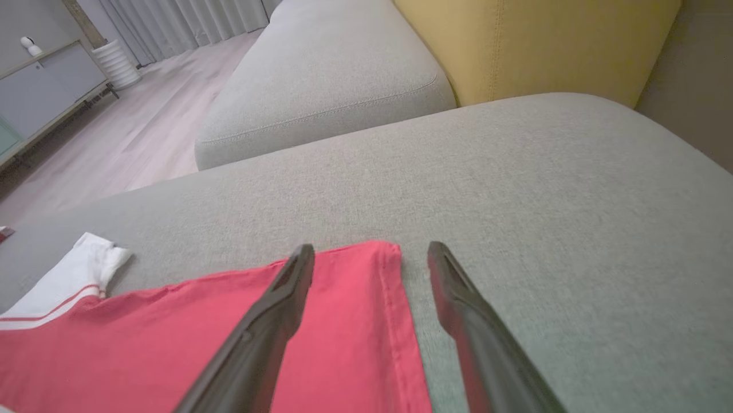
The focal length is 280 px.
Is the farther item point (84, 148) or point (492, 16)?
point (84, 148)

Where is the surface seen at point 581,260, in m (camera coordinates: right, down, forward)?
(0.150, 0.022, 0.195)

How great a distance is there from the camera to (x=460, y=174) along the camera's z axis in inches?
10.84

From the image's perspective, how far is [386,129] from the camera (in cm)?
38.0

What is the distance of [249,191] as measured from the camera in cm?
32.6

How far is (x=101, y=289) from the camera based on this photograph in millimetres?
265

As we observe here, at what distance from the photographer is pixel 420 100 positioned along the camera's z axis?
53.7 cm

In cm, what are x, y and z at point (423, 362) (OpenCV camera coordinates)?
(3.4, 8.1, 17.1)

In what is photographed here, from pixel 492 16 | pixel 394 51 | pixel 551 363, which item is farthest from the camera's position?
pixel 394 51

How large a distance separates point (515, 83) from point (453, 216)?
1.171ft

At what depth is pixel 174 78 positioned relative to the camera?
7.902ft

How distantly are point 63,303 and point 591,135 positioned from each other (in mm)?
562

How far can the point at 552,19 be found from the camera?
1.260ft

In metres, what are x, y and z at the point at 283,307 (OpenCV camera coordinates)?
(-0.024, 0.023, 0.082)

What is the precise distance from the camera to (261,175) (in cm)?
35.2

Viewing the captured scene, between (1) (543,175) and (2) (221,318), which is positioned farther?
(1) (543,175)

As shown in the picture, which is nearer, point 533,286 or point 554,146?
point 533,286

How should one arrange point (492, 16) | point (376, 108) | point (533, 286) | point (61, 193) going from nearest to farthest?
1. point (533, 286)
2. point (492, 16)
3. point (376, 108)
4. point (61, 193)

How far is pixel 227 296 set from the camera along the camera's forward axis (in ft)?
0.73

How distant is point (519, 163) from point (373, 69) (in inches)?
16.72

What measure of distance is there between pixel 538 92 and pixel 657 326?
427 mm

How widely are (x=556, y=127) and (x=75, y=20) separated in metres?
3.81

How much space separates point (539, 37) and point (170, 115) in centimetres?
207.5
